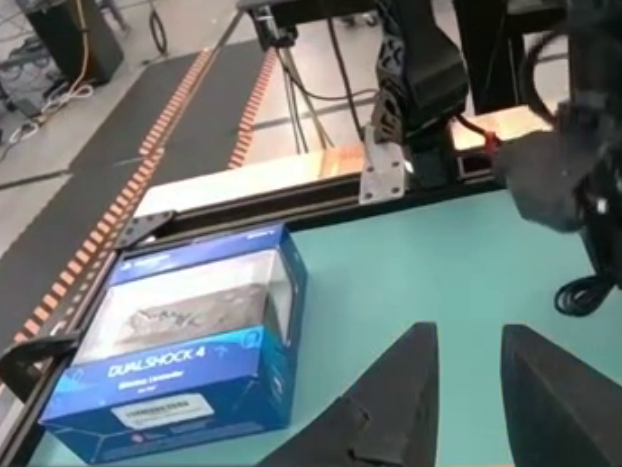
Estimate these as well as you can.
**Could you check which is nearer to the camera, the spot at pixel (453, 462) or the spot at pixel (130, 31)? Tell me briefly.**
The spot at pixel (453, 462) is nearer.

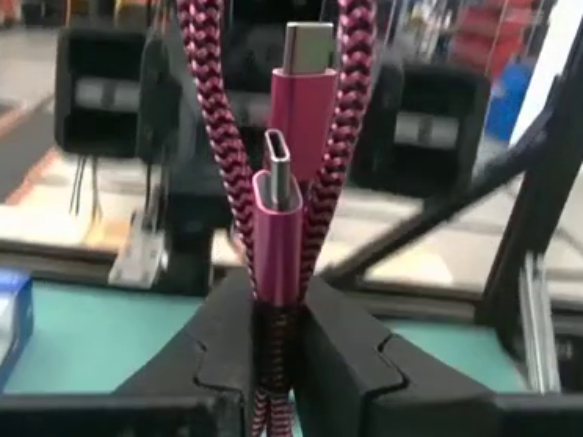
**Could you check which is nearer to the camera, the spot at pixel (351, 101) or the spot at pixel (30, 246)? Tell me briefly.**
The spot at pixel (351, 101) is nearer.

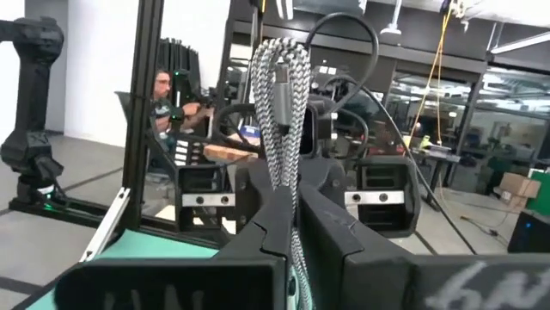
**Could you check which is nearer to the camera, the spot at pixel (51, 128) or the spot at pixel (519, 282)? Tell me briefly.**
The spot at pixel (519, 282) is nearer.

